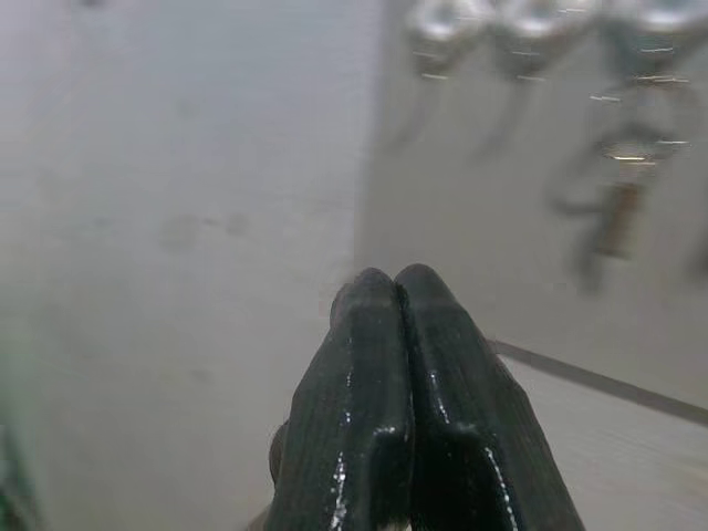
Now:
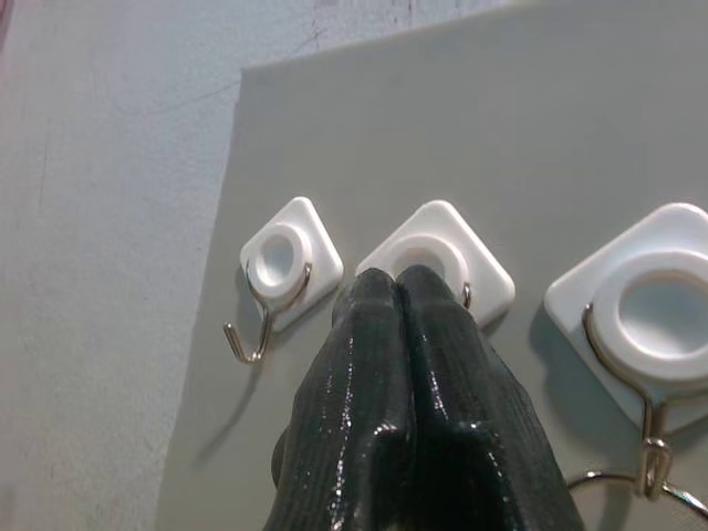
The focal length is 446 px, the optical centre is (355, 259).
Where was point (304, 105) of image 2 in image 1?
out of view
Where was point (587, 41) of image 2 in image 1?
out of view
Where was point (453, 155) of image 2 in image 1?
out of view
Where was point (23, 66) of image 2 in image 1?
out of view
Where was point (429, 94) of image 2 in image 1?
out of view
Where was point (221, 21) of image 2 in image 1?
out of view
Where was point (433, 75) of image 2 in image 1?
out of view
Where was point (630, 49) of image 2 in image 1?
out of view
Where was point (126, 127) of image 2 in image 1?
out of view
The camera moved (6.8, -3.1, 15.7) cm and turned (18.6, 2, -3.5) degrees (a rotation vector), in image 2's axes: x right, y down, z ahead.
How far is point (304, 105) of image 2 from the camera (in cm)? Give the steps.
Match in image 1: out of view, so can't triangulate
Depth by eye ≈ 18.3 cm
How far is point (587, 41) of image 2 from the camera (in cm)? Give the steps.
Match in image 1: out of view, so can't triangulate
Depth by eye ≈ 12.1 cm
